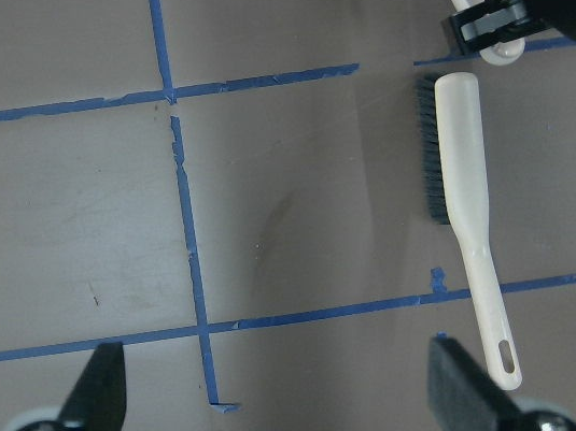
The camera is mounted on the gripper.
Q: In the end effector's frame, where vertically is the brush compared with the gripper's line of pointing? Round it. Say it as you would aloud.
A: Up nine centimetres
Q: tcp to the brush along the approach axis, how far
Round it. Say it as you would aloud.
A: Twenty-nine centimetres
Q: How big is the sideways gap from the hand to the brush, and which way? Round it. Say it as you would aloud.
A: Right seventeen centimetres
